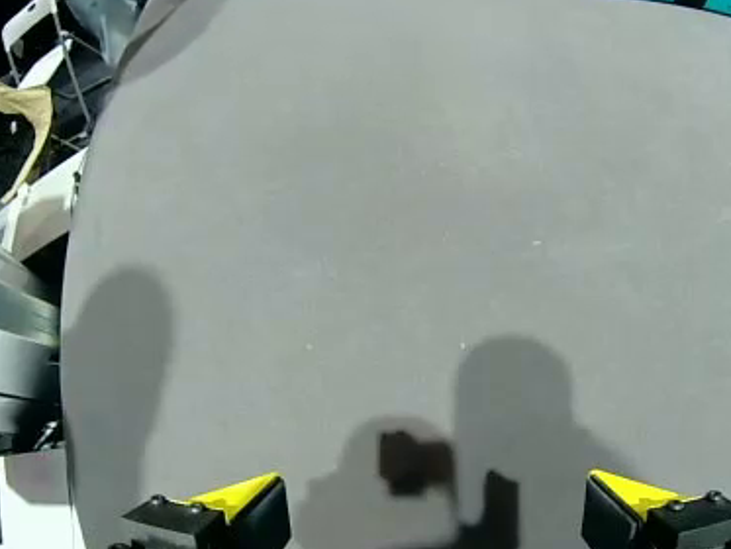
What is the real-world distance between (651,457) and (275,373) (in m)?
0.255

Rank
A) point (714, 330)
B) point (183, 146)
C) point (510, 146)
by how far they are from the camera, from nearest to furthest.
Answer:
point (714, 330) < point (510, 146) < point (183, 146)

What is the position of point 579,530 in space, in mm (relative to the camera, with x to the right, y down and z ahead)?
(127, 155, 193)

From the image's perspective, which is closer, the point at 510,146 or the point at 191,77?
the point at 510,146

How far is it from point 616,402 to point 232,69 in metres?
0.461

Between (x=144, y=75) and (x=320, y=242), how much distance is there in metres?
0.376

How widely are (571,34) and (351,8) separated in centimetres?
23.4

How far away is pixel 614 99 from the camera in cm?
30.1

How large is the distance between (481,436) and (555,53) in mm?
347

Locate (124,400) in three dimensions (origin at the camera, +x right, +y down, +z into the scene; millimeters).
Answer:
(-197, 91, 282)

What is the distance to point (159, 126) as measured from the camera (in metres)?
0.383

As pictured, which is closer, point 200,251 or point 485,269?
point 485,269

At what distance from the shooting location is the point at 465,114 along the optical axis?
1.032ft

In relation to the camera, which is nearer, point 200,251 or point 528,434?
point 528,434

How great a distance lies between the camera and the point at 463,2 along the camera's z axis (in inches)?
14.85

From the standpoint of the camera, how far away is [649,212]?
25.8cm

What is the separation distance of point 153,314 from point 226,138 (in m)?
0.165

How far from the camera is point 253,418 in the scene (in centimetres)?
25.8

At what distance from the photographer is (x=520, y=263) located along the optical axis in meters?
0.262

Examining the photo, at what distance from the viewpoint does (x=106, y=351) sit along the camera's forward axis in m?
0.300

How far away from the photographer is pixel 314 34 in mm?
389

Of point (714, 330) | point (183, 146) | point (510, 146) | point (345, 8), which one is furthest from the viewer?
point (345, 8)

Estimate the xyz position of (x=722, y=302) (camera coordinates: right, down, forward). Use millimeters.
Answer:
(259, 12, 223)
